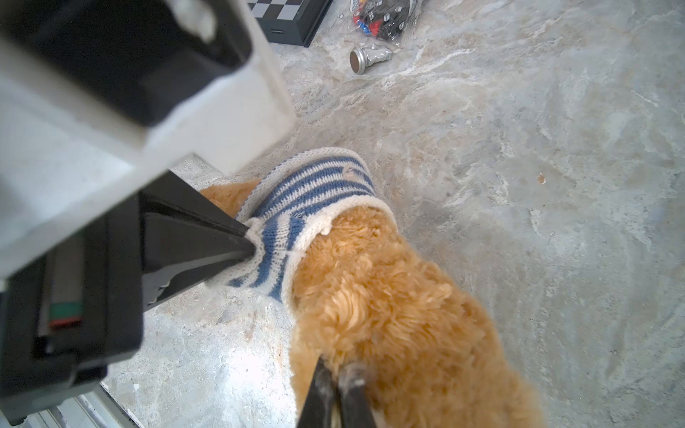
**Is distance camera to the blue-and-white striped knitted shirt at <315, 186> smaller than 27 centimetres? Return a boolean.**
true

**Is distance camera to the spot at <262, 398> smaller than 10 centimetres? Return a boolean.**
false

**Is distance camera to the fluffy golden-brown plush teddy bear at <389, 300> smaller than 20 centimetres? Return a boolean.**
true

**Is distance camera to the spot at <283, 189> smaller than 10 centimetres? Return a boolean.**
false

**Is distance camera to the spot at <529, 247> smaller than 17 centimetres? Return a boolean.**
false

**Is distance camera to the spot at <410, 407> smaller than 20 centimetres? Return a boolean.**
true

